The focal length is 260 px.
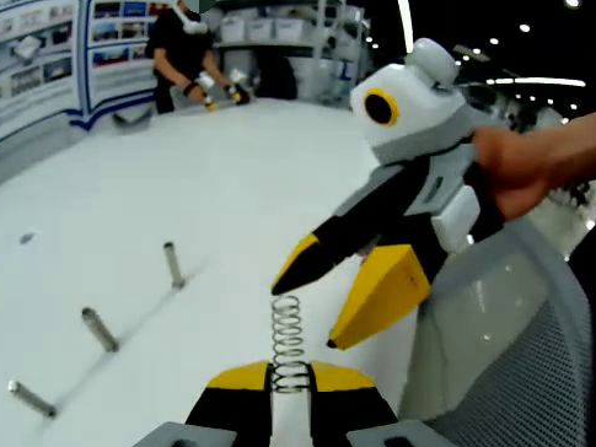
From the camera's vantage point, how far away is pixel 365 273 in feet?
0.36

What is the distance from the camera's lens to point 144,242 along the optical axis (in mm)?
317

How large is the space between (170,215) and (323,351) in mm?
308

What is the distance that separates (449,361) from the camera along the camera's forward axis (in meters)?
0.20

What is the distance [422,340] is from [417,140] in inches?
8.40

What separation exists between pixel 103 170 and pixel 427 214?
70.0cm

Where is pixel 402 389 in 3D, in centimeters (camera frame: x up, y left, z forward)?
(-15.0, -9.9, 18.9)

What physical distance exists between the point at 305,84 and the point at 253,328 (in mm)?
2352

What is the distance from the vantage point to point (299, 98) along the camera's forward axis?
2198mm

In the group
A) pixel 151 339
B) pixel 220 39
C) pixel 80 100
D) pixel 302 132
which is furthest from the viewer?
pixel 220 39

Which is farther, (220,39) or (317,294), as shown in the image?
(220,39)

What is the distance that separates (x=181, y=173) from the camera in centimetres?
51.4

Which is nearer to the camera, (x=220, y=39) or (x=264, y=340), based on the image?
(x=264, y=340)

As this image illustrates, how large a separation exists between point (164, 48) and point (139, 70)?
123.7 cm

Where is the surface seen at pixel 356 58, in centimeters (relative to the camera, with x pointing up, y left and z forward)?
(206.9, -75.7, 273.2)

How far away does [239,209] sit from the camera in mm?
412

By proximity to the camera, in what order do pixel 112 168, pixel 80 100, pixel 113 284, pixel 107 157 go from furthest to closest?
1. pixel 80 100
2. pixel 107 157
3. pixel 112 168
4. pixel 113 284

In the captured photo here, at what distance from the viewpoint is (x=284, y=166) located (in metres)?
0.59

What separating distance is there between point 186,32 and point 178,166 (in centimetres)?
104.7

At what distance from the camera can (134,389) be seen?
0.16 m

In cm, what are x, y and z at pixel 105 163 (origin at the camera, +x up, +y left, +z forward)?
(17.3, 51.9, 55.5)

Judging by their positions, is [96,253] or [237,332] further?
[96,253]

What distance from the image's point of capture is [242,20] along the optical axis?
1997mm
